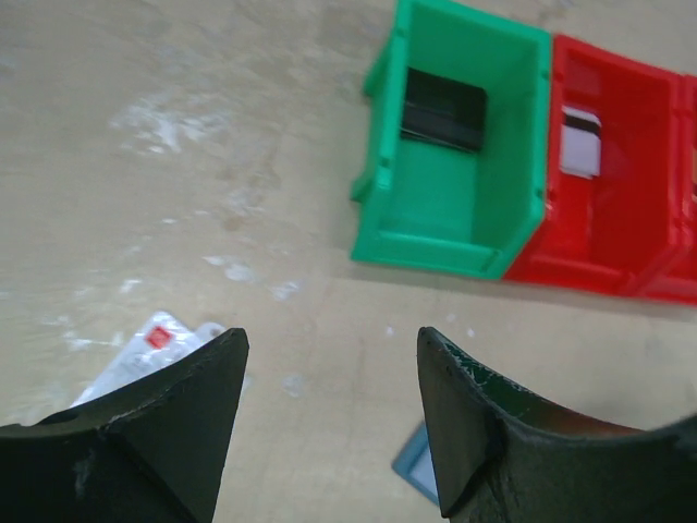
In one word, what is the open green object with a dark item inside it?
Bin
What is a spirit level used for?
It is used to check whether a surface is level or upright.
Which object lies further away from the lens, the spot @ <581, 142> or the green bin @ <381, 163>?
spot @ <581, 142>
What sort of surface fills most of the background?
A worn, beige surface with pale marks
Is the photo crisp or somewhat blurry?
Somewhat blurry
